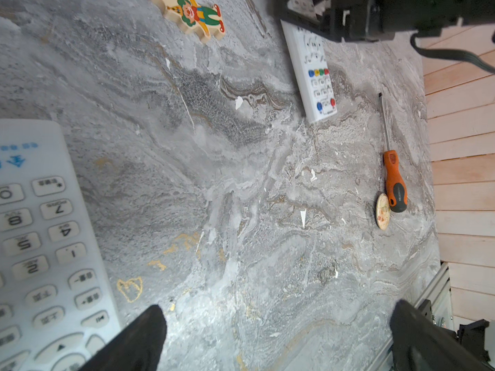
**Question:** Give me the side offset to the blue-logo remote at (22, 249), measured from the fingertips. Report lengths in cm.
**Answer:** 11.0 centimetres left.

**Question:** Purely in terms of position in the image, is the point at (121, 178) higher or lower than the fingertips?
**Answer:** Higher.

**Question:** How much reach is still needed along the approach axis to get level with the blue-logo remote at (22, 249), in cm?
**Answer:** 1.8 centimetres.

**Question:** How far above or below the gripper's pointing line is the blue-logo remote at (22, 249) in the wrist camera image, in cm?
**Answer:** 1.8 centimetres up.

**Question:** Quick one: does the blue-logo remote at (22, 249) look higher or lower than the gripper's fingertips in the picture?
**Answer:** Higher.

